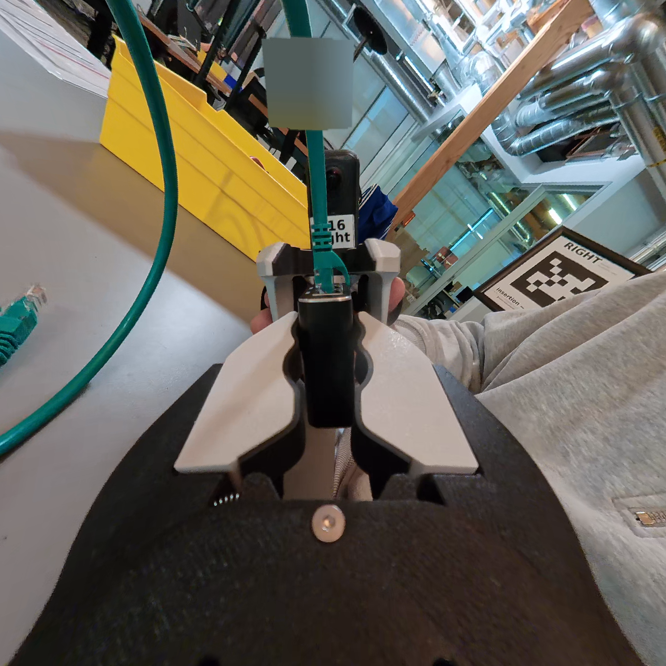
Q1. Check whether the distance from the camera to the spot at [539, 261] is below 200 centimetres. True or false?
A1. True.

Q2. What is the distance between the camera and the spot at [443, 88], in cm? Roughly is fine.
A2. 413 centimetres.

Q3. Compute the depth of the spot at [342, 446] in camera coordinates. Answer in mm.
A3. 250 millimetres.

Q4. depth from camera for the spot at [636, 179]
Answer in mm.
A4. 2350 millimetres.

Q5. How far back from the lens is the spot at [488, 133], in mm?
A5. 3463 millimetres.

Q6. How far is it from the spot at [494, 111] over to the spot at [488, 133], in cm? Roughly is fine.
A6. 142 centimetres.

